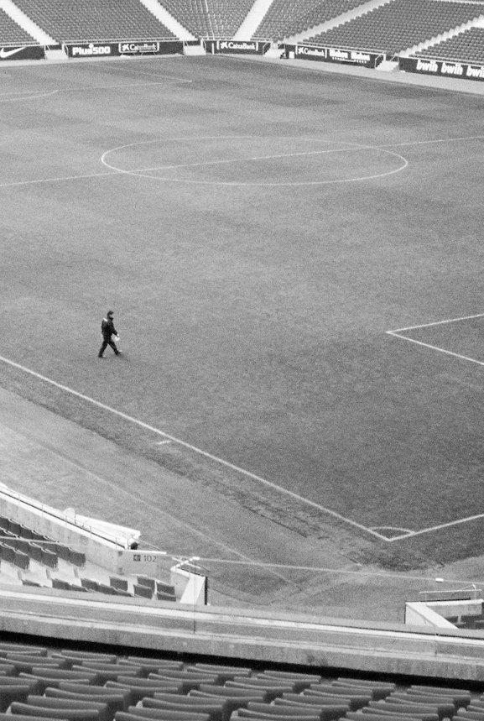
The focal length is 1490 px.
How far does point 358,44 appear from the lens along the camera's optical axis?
7923cm

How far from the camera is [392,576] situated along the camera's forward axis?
15933 millimetres

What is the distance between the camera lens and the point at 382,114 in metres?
64.2

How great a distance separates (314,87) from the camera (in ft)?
234

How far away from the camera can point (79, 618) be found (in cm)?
1619

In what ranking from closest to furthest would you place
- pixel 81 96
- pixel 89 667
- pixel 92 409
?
pixel 89 667, pixel 92 409, pixel 81 96

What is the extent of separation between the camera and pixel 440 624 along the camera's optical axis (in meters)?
17.1

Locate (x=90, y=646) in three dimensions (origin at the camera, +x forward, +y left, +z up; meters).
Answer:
(15.91, 1.63, -3.07)

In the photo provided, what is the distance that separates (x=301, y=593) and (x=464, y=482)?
27.7 ft

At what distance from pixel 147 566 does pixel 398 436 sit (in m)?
9.28

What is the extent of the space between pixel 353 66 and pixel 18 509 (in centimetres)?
5878

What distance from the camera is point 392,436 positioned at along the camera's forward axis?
27.9 m

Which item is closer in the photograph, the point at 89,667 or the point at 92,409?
the point at 89,667

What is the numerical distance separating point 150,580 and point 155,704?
806 cm

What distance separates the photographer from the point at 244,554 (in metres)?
23.0

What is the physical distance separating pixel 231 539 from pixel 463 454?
18.1 ft

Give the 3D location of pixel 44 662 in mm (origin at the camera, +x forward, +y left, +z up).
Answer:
(13646, 1818, -2785)

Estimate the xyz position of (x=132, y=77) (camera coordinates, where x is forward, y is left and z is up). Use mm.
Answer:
(74337, 5468, 14038)

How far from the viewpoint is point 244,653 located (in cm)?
1574

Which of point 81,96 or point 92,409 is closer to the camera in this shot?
point 92,409

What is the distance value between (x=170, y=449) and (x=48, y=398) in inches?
147

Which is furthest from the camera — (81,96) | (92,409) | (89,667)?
(81,96)
